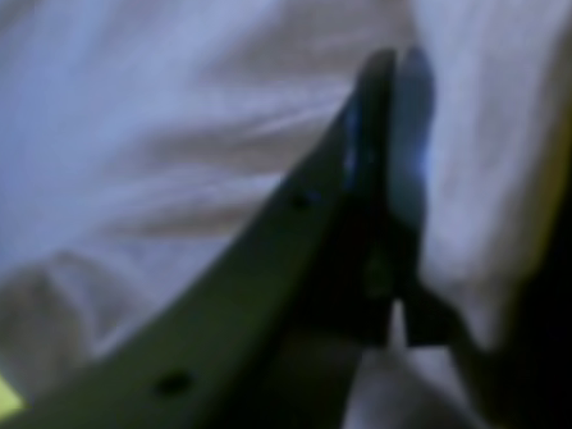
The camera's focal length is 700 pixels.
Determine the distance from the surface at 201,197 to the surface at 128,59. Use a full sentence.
Taking depth into account, the surface at 201,197 and the surface at 128,59 are 4.5 centimeters apart.
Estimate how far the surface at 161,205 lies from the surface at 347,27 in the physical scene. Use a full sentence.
Measured in 3D, the distance from the surface at 347,27 to the surface at 161,205 is 6.8 centimeters.
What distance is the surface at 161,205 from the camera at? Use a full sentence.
The surface at 161,205 sits 17.7 centimeters from the camera.
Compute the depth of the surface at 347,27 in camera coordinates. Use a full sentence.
In camera coordinates, the surface at 347,27 has a depth of 13.3 centimeters.
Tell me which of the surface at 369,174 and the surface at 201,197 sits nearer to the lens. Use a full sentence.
Of the surface at 369,174 and the surface at 201,197, nearest the camera position is the surface at 369,174.
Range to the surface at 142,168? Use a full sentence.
The surface at 142,168 appears at a camera distance of 18.2 centimeters.
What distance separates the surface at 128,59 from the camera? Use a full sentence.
From the viewpoint of this photo, the surface at 128,59 is 18.6 centimeters away.
